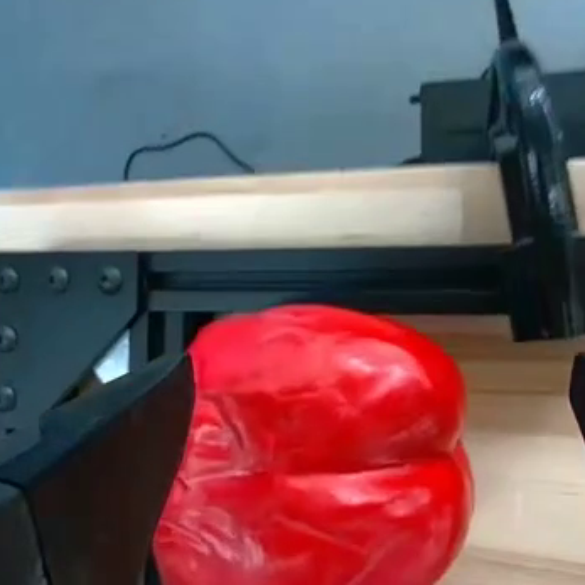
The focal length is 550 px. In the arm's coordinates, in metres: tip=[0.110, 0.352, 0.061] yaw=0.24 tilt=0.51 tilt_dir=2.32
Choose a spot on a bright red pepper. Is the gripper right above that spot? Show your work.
Bright red pepper: at (329, 444)
Where the gripper would land: (389, 381)
Gap right in the image ~ -0.012 m
Gap up in the image ~ -0.012 m
Image right, in the arm's axes = (cos(yaw), sin(yaw)) = (cos(0.24), sin(0.24)) = (0.971, 0.238)
Image up, in the arm's axes = (-sin(yaw), cos(yaw)) = (-0.238, 0.971)
Move = gap right * image right + gap up * image up = -0.012 * (0.971, 0.238) + (-0.012) * (-0.238, 0.971) = (-0.009, -0.015) m
New position = tip + move = (0.110, 0.352) + (-0.009, -0.015) = (0.101, 0.337) m
Length of the move = sqrt((-0.009)**2 + (-0.015)**2) = 0.017 m
Lined up (within 0.02 m)? 0.017 < 0.02, so yes
